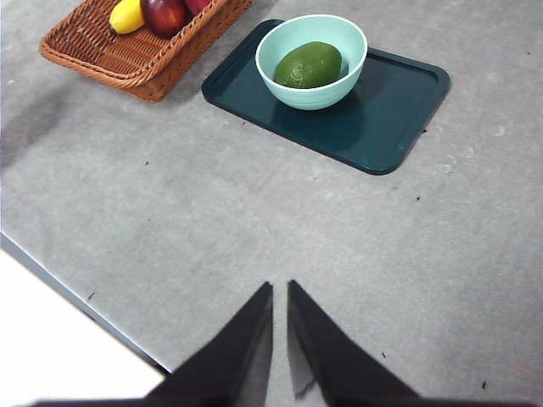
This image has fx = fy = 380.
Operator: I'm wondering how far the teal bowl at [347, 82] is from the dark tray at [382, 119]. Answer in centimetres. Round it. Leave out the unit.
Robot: 6
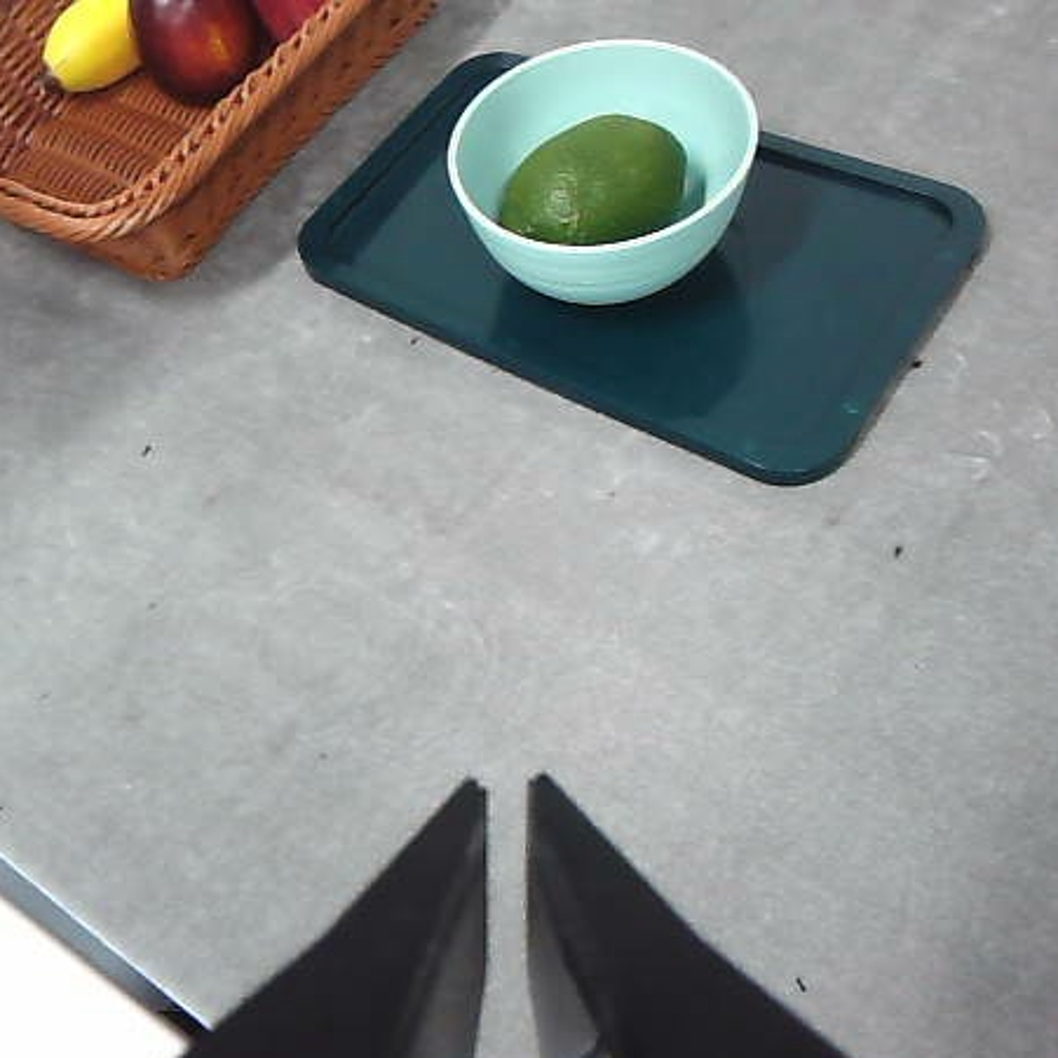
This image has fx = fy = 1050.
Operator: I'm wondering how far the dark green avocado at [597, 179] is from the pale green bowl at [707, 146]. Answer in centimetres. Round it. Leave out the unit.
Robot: 5
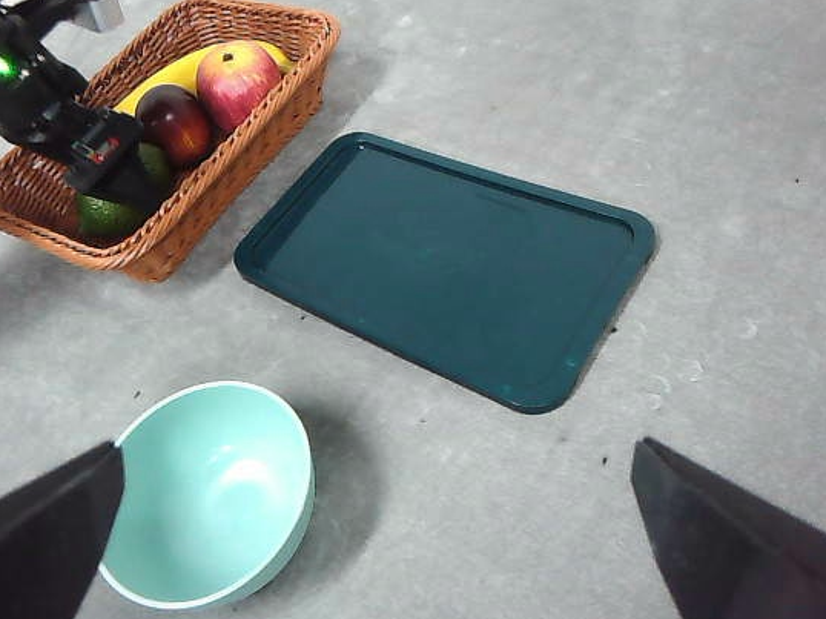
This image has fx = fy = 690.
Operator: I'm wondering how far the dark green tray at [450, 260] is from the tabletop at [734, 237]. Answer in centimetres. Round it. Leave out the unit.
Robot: 18
